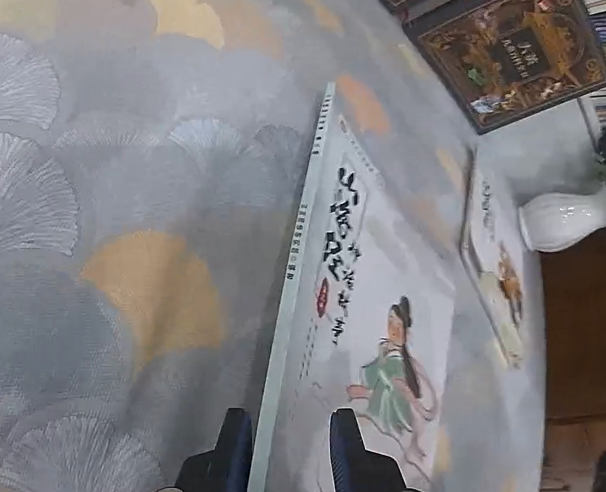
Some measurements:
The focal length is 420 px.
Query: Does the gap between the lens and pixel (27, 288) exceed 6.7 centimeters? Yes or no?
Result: Yes.
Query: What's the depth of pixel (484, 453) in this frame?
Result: Around 29.4 centimeters.
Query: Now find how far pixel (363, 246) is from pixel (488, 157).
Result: 42.6 centimeters or so.
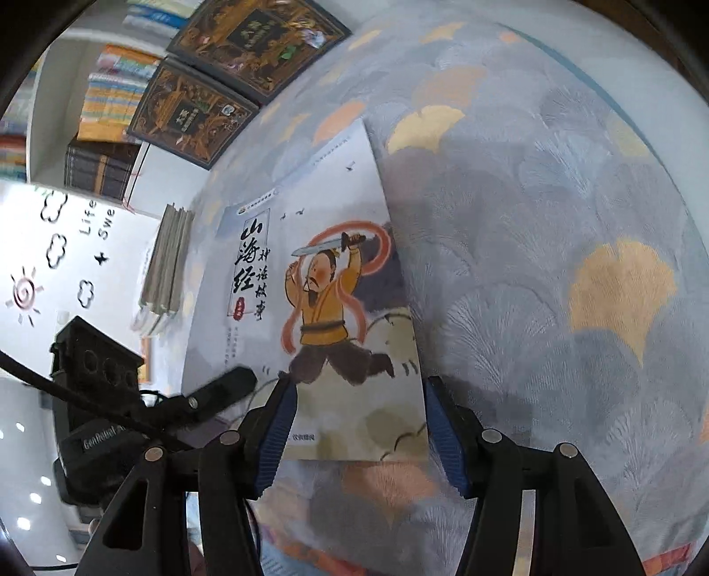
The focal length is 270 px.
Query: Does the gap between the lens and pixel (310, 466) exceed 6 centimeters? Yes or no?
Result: Yes.
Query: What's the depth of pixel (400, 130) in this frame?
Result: Around 14.9 centimeters.
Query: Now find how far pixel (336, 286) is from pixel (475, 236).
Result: 8.0 centimeters or so.
